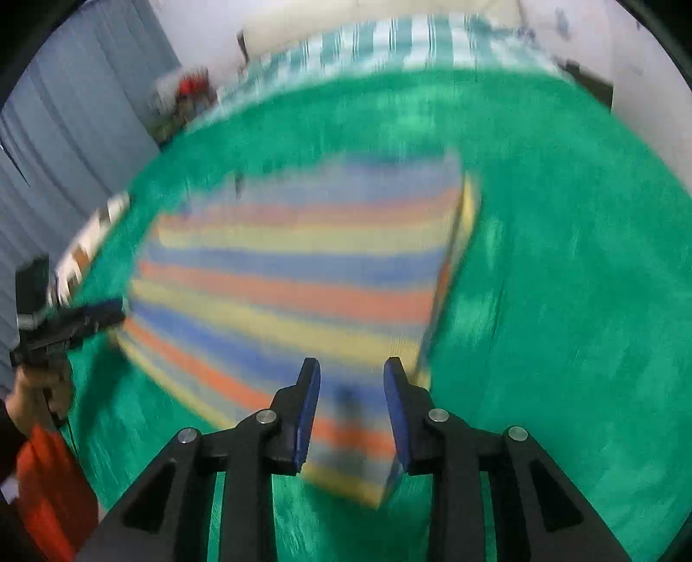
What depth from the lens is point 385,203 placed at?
0.676 ft

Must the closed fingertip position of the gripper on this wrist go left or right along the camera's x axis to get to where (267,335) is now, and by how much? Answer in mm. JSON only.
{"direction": "left", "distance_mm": 57}

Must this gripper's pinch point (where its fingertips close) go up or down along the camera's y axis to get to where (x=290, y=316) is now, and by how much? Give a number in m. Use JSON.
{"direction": "up", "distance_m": 0.023}

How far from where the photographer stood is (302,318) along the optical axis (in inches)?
6.77

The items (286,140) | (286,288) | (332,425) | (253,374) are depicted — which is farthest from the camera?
(286,140)

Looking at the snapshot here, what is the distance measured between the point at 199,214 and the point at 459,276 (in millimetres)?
336

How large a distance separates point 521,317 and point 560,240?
76mm

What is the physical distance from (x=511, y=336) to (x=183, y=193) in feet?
1.730

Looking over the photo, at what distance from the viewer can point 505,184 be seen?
0.189m

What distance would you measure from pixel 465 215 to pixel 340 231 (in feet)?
0.319

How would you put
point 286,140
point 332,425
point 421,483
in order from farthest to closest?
point 286,140 > point 332,425 > point 421,483

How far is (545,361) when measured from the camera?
0.383ft

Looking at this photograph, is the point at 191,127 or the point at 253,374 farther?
the point at 191,127

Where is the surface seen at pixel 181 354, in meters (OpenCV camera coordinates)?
(-0.141, 0.049, 0.188)

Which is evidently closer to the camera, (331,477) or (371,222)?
(331,477)

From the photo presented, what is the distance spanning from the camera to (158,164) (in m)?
0.747

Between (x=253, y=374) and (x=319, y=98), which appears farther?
(x=319, y=98)

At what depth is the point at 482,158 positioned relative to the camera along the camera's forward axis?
8.44 inches

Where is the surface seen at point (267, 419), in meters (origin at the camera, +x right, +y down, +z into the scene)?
(-0.027, 0.039, 0.076)

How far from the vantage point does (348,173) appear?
247 mm

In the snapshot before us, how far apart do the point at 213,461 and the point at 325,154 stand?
0.318m

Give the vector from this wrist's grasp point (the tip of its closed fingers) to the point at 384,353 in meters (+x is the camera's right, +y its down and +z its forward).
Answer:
(0.018, -0.005, 0.016)

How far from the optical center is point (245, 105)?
75.0 cm

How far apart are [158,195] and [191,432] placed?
2.058ft

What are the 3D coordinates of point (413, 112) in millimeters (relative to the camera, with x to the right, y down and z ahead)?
(90, -263, 309)

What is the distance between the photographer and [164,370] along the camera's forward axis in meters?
0.184

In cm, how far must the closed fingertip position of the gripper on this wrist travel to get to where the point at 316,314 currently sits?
5.3
